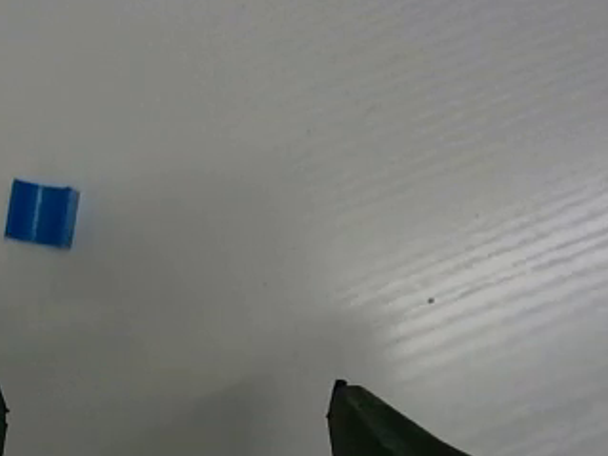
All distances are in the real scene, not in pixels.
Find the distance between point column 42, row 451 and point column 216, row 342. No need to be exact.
6 centimeters
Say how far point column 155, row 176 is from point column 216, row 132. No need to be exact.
About 2 centimeters, straight-line.
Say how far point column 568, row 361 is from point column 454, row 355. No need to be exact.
About 3 centimeters, straight-line.
